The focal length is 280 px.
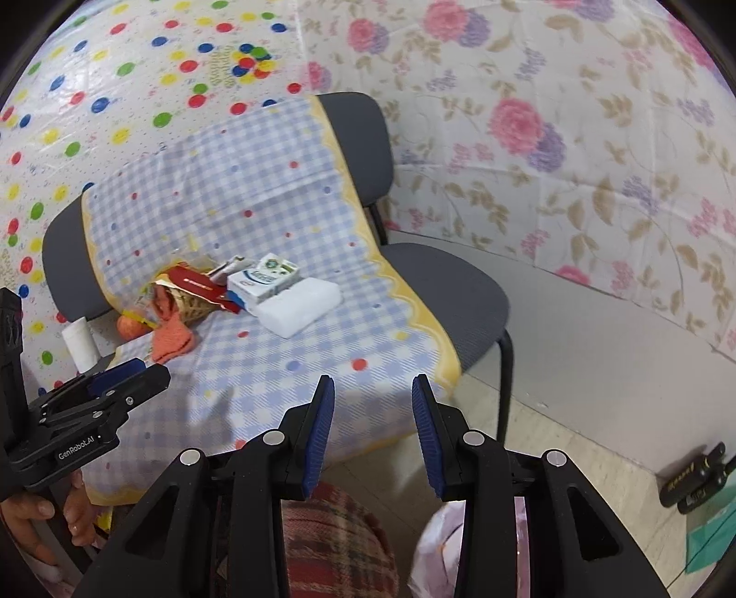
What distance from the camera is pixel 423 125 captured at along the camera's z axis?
0.517 meters

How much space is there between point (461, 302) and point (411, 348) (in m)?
0.098

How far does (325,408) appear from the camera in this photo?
101 mm

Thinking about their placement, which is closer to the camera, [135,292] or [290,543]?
[290,543]

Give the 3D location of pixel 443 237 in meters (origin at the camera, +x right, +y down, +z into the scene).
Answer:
(0.174, -0.184, 0.651)

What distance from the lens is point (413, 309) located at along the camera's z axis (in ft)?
1.116

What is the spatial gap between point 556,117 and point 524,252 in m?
0.280

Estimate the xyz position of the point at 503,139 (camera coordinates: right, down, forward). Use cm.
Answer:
(24.4, -31.9, 40.7)

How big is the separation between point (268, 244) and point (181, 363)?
29.1 cm

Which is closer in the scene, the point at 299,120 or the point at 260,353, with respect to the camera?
the point at 260,353

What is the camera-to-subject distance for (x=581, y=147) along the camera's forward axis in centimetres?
30.4

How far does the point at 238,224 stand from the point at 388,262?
0.297 meters

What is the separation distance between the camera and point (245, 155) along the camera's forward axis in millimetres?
447

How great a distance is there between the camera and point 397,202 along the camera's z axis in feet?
2.322

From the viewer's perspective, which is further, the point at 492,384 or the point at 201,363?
the point at 492,384

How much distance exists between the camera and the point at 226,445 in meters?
0.237

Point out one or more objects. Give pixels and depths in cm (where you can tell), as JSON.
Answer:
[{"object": "chair", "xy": [464, 294], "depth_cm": 34.9}, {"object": "small wicker basket", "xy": [190, 306], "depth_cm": 38.3}, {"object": "white carton", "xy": [261, 278], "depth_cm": 40.8}, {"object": "white paper roll", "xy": [81, 342]}, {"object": "torn red wrapper", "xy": [198, 284], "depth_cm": 39.1}, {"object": "white foam block", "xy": [299, 306], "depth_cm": 35.1}]

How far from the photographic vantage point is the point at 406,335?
0.997ft
